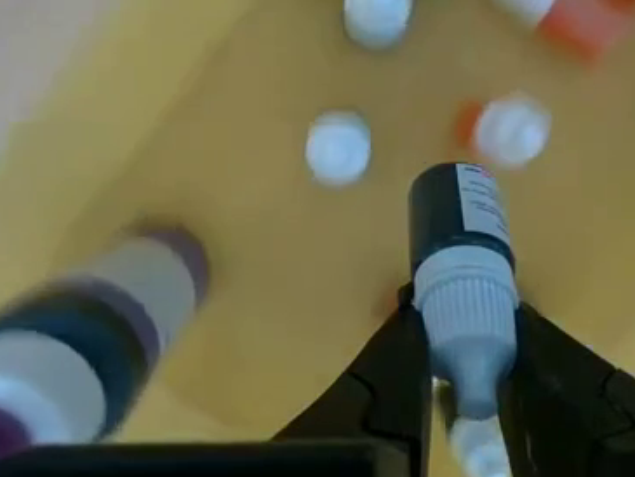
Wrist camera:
Prompt: Give the 3D distance separating the surface at (604, 375) and the surface at (89, 394). Use inches.
Response: 3.8 inches

Prompt: I want to know how far the surface at (381, 26) is from the surface at (188, 103). Use inches.
Response: 2.7 inches

Prompt: Which is closer: the surface at (604, 375), the surface at (188, 103)?
Response: The surface at (604, 375)

